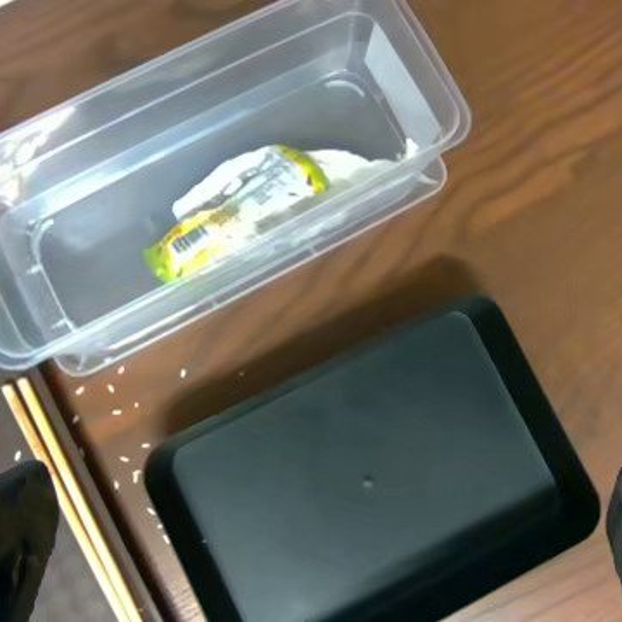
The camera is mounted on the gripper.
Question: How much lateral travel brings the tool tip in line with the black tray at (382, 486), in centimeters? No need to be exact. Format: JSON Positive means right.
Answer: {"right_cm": 4}

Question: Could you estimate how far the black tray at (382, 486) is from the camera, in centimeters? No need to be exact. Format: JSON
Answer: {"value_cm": 41}

